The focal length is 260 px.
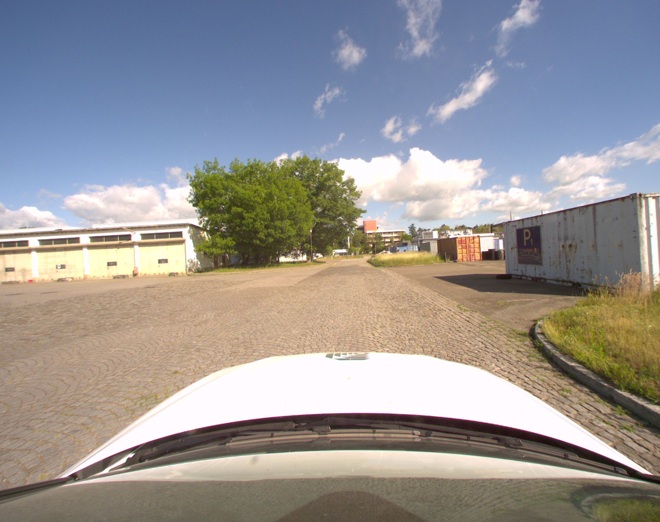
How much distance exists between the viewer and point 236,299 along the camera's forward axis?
10.2 m

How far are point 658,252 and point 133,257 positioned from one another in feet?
129

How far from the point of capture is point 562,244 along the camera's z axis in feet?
28.4

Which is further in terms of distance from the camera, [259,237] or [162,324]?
[259,237]

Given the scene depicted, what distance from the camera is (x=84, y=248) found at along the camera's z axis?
31678mm

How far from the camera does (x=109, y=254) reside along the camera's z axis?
3160 cm

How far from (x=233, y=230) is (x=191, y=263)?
693 cm

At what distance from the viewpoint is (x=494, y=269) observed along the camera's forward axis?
1677cm

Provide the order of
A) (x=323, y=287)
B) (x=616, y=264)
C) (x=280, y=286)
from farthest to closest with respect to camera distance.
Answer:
(x=280, y=286), (x=323, y=287), (x=616, y=264)

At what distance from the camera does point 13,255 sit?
32664mm

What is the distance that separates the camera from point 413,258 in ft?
89.4

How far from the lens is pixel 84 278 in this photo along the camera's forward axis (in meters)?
31.8

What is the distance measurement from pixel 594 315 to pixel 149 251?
36.7m

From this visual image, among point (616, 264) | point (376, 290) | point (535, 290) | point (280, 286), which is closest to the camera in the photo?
point (616, 264)

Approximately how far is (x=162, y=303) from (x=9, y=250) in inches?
1474

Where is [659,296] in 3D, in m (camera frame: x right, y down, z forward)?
(6.64, 0.70, 5.02)

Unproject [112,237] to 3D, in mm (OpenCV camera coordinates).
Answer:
(-24777, -2718, 31538)

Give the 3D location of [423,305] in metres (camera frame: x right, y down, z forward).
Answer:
(2.70, 1.25, 7.51)

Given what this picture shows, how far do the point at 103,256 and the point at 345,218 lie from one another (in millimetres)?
31529

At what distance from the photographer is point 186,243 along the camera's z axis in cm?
3056

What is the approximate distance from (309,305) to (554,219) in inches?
357

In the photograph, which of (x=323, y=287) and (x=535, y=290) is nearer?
(x=535, y=290)

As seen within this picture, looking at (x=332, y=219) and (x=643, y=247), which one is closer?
(x=643, y=247)
